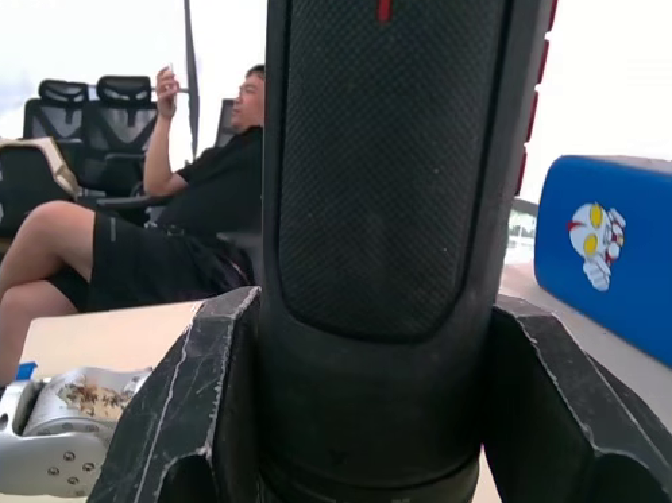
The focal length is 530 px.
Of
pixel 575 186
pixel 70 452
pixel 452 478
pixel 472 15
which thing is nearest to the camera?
pixel 472 15

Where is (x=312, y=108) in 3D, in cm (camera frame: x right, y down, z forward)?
(-0.3, -1.6, 5.9)

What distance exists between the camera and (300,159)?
2.41 inches

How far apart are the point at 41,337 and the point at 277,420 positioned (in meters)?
0.579

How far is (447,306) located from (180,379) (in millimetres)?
33

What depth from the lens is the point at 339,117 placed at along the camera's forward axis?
59 millimetres

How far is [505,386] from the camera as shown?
0.075 meters

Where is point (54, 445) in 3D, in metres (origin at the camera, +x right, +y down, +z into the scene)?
(-0.142, 0.098, 0.265)

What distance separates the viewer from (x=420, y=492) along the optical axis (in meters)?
0.075

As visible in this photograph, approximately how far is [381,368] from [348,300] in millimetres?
10

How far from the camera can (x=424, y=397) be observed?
7.0 centimetres

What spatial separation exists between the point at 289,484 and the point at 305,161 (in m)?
0.046

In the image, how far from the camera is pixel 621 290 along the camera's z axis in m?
0.581

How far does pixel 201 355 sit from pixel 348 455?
0.079 feet

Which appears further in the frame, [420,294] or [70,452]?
[70,452]

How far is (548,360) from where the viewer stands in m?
0.066

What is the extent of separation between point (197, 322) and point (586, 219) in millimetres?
648

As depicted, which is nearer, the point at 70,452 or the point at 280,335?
the point at 280,335

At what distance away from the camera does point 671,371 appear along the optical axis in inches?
20.68

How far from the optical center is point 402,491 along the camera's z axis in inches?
2.92

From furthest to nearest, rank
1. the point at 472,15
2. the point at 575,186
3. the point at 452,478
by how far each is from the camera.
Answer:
1. the point at 575,186
2. the point at 452,478
3. the point at 472,15

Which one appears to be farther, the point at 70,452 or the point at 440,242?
the point at 70,452

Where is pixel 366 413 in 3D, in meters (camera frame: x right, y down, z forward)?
(0.004, 0.021, 0.070)
